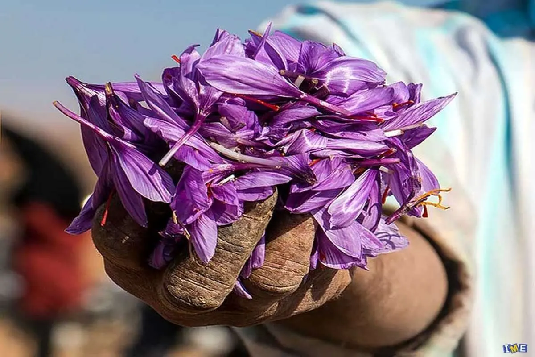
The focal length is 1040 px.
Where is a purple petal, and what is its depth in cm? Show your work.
Location: (245, 76)
Opposite edges: (197, 66), (299, 91)
Size in pixels = √((299 - 197)² + (91 - 66)²) = 105 px
Real size ≈ 3.8 cm
Distance from the camera = focal length · real size / size in pixels = 1040 · 3.8 / 105 = 37.6 cm
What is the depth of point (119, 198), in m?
0.38
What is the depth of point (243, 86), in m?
0.37
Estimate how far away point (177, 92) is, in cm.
37.4
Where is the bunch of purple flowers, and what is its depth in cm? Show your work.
Location: (260, 147)
Opposite edges: (54, 104), (434, 176)
Size in pixels = √((434 - 54)² + (176 - 104)²) = 387 px
Real size ≈ 14.1 cm
Distance from the camera = focal length · real size / size in pixels = 1040 · 14.1 / 387 = 37.9 cm
